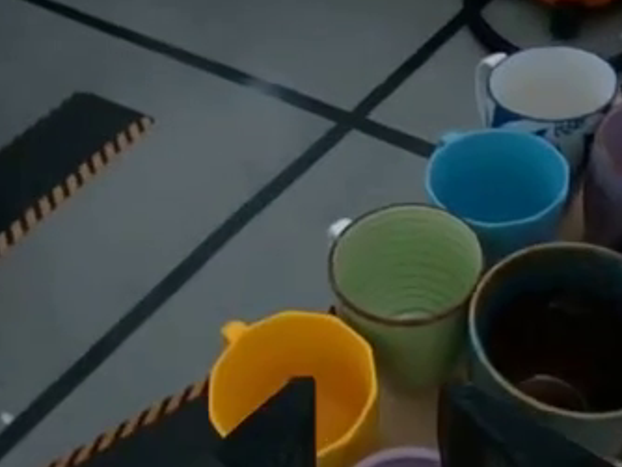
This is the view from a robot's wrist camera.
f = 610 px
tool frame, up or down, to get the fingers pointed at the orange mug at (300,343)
Down.
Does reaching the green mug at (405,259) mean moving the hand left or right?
Right.
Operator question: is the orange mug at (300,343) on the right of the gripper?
No.
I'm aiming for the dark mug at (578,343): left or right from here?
Right.
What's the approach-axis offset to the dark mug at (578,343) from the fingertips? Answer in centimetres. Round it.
21 centimetres.
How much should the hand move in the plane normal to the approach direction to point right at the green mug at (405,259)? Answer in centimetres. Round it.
3 centimetres right / 4 centimetres down.
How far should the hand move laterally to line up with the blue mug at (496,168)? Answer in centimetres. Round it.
10 centimetres right.
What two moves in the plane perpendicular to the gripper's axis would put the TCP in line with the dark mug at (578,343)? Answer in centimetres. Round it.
12 centimetres right / 8 centimetres down.
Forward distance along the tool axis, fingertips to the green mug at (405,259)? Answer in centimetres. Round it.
25 centimetres.
